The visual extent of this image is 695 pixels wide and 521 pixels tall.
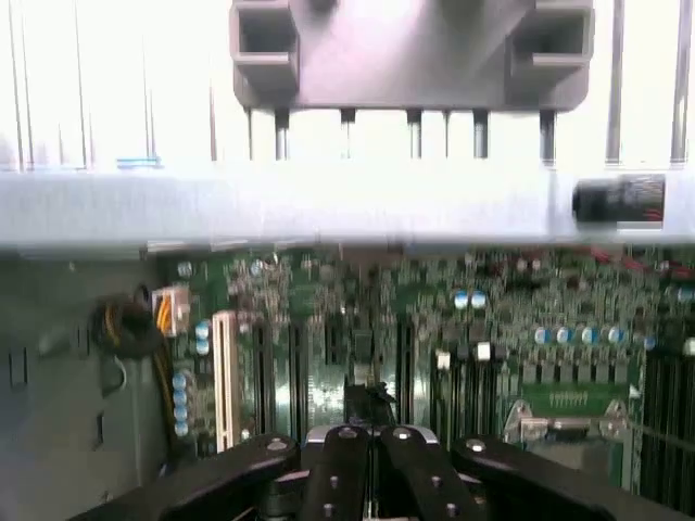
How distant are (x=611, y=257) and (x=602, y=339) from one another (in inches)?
1.85

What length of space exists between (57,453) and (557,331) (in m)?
0.248

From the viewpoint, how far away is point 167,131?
0.838 feet

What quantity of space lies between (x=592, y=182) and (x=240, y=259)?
19.1 centimetres

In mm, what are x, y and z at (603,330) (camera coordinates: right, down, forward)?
(147, 37, 242)

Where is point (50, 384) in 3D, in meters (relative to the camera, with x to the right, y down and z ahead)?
(-0.113, 0.046, 0.161)

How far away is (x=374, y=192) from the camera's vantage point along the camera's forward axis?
9.1cm

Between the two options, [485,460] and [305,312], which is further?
[305,312]

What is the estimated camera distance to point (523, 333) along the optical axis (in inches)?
9.60

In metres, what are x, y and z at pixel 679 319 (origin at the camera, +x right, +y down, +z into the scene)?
(0.190, 0.031, 0.241)

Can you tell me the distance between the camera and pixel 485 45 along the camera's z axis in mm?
247

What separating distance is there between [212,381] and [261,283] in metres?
0.064

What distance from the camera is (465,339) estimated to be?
0.794 feet

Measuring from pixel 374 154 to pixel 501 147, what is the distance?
77 mm

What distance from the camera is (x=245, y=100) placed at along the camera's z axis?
253mm

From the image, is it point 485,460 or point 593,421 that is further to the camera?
point 593,421

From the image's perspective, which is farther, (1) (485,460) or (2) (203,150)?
(2) (203,150)

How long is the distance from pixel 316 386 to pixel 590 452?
164 millimetres

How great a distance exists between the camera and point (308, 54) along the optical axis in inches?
9.79

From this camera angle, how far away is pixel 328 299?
245mm

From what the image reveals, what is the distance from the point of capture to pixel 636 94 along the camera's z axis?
25.3 cm
